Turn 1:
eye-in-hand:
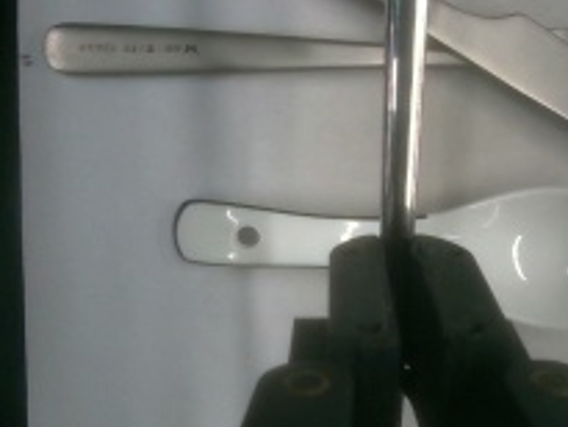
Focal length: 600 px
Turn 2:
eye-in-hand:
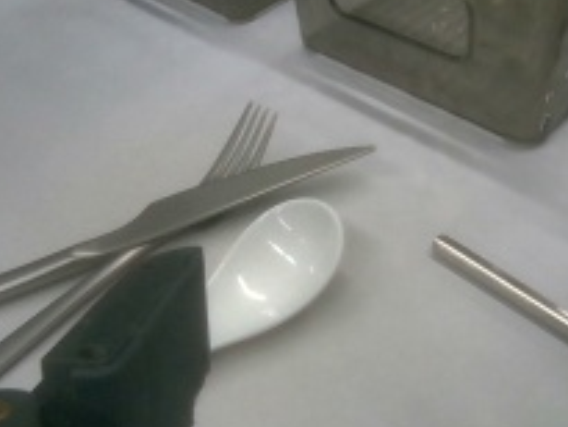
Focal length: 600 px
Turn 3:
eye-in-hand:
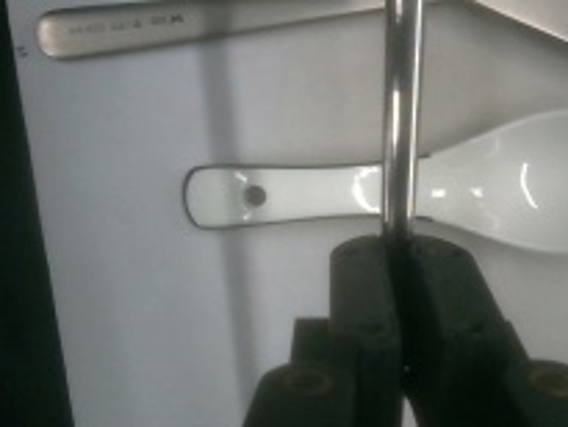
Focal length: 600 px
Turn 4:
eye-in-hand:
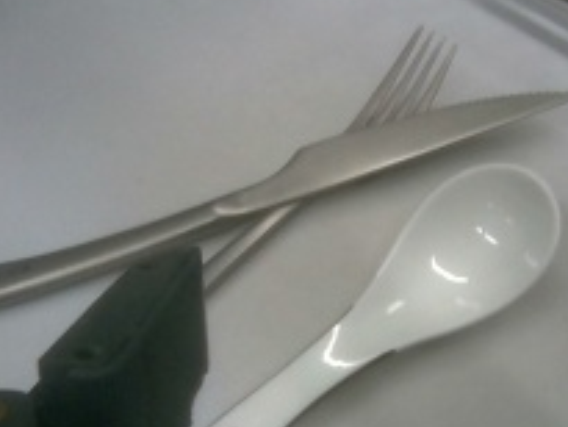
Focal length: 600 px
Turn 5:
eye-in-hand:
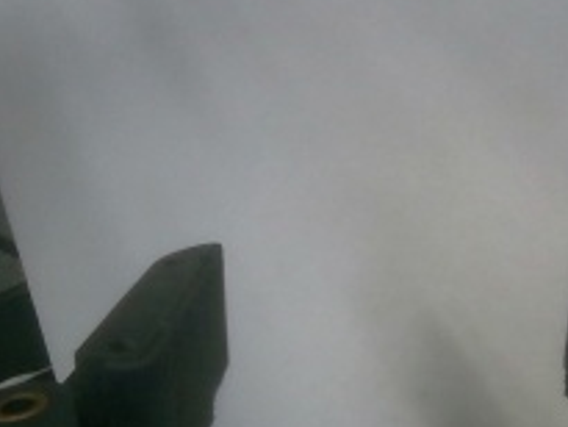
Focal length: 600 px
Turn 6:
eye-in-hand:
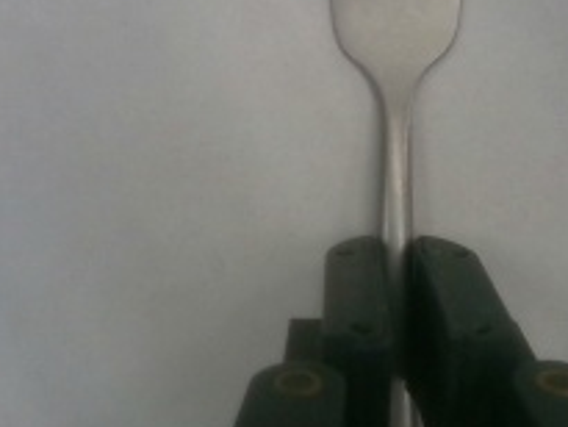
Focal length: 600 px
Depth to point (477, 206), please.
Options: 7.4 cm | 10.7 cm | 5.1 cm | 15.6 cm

10.7 cm

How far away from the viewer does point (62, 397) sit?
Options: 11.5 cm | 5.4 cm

11.5 cm

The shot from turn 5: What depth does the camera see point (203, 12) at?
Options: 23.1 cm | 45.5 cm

23.1 cm

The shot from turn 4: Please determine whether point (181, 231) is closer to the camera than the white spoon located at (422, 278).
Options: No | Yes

No

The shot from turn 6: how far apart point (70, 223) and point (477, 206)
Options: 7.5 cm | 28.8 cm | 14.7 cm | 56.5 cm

7.5 cm

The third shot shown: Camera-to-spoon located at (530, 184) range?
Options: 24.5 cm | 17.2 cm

17.2 cm

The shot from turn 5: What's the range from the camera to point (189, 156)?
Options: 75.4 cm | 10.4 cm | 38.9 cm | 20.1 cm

20.1 cm

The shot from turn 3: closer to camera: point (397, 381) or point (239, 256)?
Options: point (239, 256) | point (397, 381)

point (397, 381)

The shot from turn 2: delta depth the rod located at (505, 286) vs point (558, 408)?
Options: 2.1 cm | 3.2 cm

3.2 cm

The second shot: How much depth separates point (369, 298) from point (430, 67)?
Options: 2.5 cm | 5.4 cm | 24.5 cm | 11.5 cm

5.4 cm

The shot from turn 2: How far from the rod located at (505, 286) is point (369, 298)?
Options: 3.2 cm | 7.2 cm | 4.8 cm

4.8 cm

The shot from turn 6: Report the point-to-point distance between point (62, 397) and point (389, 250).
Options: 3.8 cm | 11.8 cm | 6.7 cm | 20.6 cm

6.7 cm

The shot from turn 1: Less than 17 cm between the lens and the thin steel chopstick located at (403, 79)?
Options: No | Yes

Yes

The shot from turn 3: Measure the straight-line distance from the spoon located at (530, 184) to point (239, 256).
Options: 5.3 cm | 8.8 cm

8.8 cm

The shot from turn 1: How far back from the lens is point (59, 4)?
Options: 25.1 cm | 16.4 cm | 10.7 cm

16.4 cm

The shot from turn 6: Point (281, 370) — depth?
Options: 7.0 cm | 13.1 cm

7.0 cm

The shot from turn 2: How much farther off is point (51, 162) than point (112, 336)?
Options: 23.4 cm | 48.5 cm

23.4 cm

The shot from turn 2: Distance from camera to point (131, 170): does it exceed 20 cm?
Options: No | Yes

Yes

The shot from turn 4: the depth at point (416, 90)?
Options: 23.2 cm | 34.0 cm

23.2 cm

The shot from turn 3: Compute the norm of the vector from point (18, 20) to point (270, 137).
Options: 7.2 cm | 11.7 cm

7.2 cm

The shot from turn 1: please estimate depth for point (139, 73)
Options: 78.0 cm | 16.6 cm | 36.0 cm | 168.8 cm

16.6 cm

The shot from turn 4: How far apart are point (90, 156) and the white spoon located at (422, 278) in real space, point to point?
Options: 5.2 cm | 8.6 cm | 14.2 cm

14.2 cm

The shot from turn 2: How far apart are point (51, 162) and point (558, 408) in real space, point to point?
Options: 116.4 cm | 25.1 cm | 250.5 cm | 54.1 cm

25.1 cm

